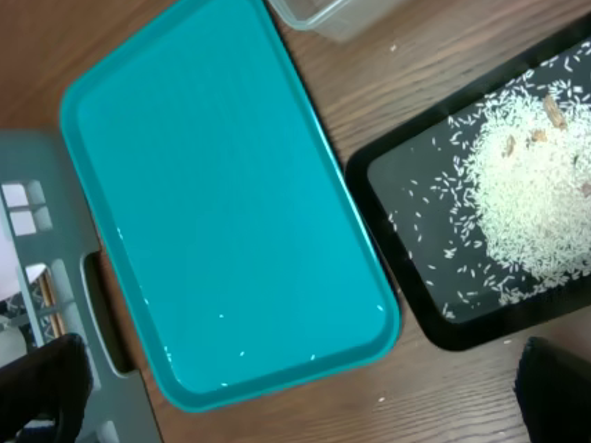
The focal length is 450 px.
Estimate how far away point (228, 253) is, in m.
0.486
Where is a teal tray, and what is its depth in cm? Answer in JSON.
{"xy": [254, 282], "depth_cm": 47.5}
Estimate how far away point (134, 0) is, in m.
0.516
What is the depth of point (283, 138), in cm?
45.1
